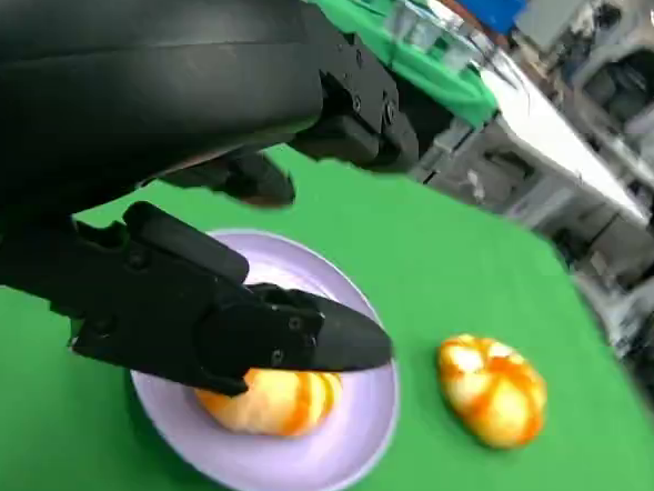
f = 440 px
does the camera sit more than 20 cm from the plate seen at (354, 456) yes
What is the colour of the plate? The plate is pale purple.
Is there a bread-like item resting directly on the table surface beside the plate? Yes, a bread-like item rests directly on the table surface to the right of the plate.
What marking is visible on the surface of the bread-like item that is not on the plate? It has darker orange-brown streaks over a paler surface.
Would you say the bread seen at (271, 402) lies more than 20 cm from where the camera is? yes
